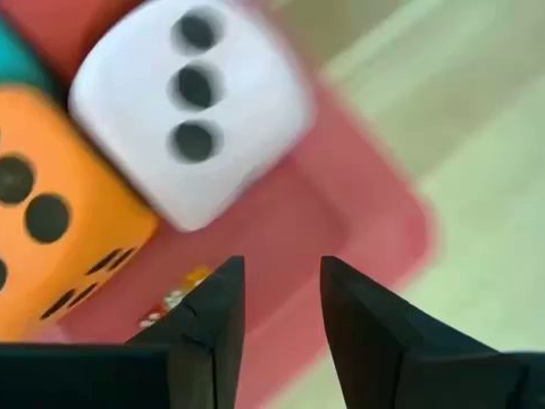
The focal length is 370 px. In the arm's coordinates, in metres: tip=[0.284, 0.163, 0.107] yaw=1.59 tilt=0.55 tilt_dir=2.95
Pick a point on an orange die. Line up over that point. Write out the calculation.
Orange die: at (16, 222)
Where the gripper would land: (241, 275)
Error right in the picture ~ -0.085 m
Error up in the picture ~ 0.018 m
Picture right, in the arm's axes = (cos(yaw), sin(yaw)) = (cos(1.59), sin(1.59)) = (-0.019, 1.000)
Picture up, in the arm's axes = (-sin(yaw), cos(yaw)) = (-1.000, -0.019)
Move = error right * picture right + error up * picture up = -0.085 * (-0.019, 1.000) + 0.018 * (-1.000, -0.019) = (-0.016, -0.085) m
New position = tip + move = (0.284, 0.163) + (-0.016, -0.085) = (0.268, 0.078) m
Length of the move = sqrt((-0.016)**2 + (-0.085)**2) = 0.086 m
Lined up before moving (within 0.02 m)? 0.086 >= 0.02, so no
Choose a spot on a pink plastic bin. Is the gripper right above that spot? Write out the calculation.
Pink plastic bin: at (334, 205)
Where the gripper would land: (241, 275)
Error right in the picture ~ 0.054 m
Error up in the picture ~ 0.040 m
Picture right, in the arm's axes = (cos(yaw), sin(yaw)) = (cos(1.59), sin(1.59)) = (-0.019, 1.000)
Picture up, in the arm's axes = (-sin(yaw), cos(yaw)) = (-1.000, -0.019)
Move = error right * picture right + error up * picture up = 0.054 * (-0.019, 1.000) + 0.040 * (-1.000, -0.019) = (-0.041, 0.053) m
New position = tip + move = (0.284, 0.163) + (-0.041, 0.053) = (0.243, 0.216) m
Length of the move = sqrt((-0.041)**2 + 0.053**2) = 0.067 m
Lined up (within 0.02 m)? 0.067 >= 0.02, so no
